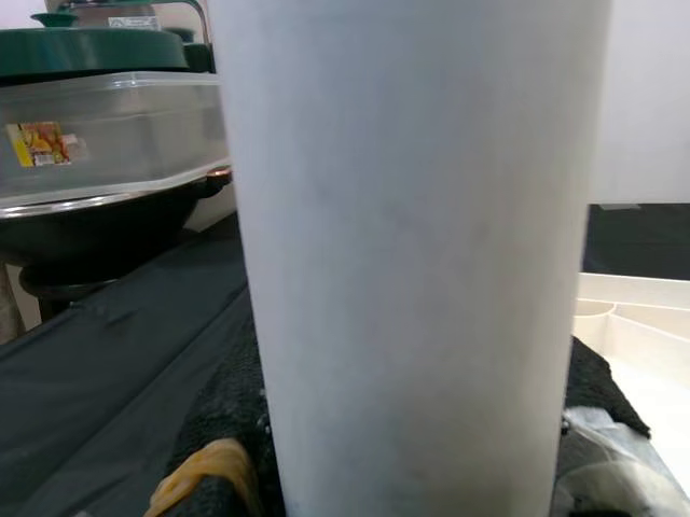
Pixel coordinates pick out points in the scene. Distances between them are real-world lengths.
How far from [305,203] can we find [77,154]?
1.984 feet

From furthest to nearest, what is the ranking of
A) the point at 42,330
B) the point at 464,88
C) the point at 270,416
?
the point at 42,330, the point at 270,416, the point at 464,88

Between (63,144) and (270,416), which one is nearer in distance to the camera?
(270,416)

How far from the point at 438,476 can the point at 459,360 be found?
1.8 cm

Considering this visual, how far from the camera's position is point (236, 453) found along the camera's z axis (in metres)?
0.059

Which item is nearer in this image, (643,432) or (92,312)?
(643,432)

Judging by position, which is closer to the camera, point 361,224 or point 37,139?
point 361,224

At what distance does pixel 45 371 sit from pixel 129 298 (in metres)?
0.130

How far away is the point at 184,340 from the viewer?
40.5cm

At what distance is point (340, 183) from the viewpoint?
0.048 metres

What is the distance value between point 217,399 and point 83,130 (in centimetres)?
58.6

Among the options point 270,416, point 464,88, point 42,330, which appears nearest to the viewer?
point 464,88

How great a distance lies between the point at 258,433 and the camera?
6.2cm

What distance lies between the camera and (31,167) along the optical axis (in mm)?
558

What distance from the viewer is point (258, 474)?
0.061 m

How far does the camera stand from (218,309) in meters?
0.455

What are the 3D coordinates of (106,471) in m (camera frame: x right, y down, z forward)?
(-0.146, 0.136, 0.269)

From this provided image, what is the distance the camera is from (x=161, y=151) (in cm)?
54.8

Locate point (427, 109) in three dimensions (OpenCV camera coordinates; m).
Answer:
(0.008, -0.014, 0.044)

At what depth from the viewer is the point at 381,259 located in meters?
0.050

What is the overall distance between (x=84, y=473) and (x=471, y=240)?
31.3 cm

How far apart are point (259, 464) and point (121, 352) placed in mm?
384

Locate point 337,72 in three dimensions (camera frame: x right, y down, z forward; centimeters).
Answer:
(-0.1, -1.8, 4.5)
